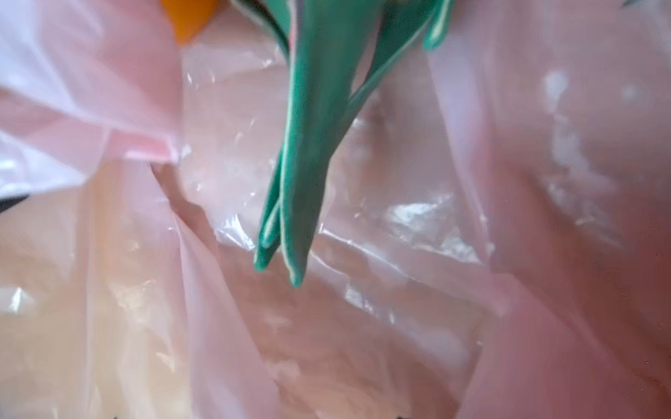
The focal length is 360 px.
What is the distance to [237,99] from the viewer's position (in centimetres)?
14.4

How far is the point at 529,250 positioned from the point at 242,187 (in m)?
0.098

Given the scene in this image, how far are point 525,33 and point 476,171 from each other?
0.114 feet

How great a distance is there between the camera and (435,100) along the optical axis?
119mm

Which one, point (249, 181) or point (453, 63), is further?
point (249, 181)

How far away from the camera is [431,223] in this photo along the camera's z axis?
0.120 m

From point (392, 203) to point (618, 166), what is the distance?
54 mm

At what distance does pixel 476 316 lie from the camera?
0.116m

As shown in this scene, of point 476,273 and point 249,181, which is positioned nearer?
point 476,273

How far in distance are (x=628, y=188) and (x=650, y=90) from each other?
21 millimetres

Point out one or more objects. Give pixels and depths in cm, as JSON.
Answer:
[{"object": "plastic bag", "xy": [599, 256], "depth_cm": 10.7}]

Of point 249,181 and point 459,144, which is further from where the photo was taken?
point 249,181

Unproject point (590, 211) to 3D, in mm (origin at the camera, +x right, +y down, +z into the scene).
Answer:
(63, 1, 107)

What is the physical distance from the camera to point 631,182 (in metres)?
0.104

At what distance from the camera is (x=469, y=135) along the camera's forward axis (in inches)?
4.57

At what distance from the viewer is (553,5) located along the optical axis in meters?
0.108

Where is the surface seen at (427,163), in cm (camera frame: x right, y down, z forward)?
(2.7, -1.3, 12.0)

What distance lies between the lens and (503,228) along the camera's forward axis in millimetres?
113
